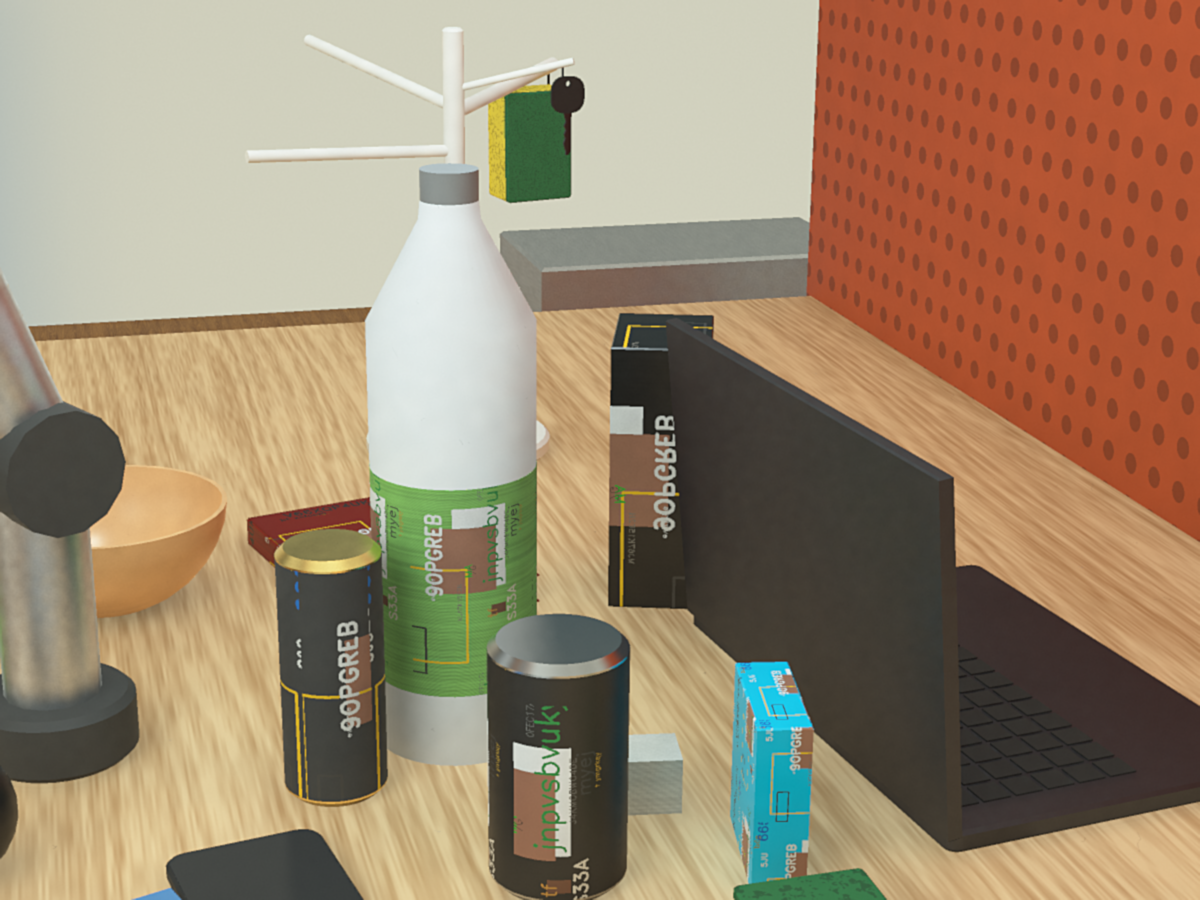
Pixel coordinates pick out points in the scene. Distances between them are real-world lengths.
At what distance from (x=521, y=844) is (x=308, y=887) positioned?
0.333 ft

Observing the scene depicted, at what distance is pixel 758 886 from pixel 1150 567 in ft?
1.83

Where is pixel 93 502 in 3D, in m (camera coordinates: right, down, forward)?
(-0.256, 0.027, 0.992)

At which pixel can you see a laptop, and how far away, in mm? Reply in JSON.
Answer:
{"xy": [877, 620], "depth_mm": 974}

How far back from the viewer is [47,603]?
1.00 metres

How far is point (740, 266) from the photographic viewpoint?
226.8cm

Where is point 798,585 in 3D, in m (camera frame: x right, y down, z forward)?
(0.107, 0.073, 1.056)

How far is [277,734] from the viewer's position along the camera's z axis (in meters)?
1.07

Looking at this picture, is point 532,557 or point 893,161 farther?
point 893,161

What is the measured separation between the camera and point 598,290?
7.317ft

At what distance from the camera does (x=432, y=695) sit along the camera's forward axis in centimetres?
102.9

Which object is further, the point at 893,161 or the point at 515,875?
the point at 893,161

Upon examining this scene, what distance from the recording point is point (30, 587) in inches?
39.31

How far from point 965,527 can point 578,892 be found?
22.74 inches

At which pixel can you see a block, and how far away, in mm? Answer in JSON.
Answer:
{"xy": [654, 774], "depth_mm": 985}

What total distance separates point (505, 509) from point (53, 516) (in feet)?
0.74

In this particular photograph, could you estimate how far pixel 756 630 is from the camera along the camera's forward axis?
1124 mm

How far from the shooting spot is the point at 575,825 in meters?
0.89

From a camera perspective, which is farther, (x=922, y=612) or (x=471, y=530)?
(x=471, y=530)
